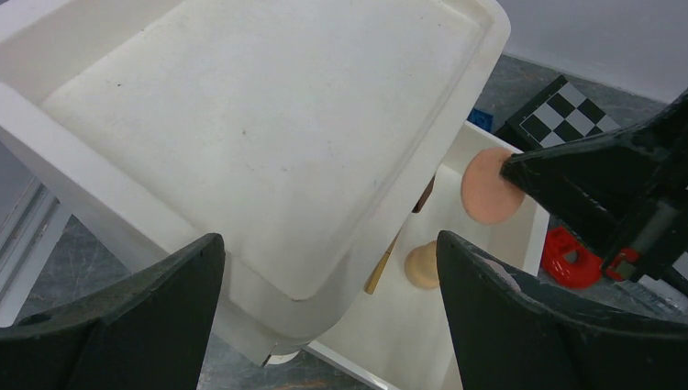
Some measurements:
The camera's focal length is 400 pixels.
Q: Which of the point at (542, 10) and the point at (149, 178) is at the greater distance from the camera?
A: The point at (542, 10).
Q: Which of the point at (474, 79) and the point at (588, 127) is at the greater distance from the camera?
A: The point at (588, 127).
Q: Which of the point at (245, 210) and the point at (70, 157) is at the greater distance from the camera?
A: The point at (245, 210).
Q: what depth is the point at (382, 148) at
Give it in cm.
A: 22.0cm.
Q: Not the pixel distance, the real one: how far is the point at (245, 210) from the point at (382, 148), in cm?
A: 8.2cm.
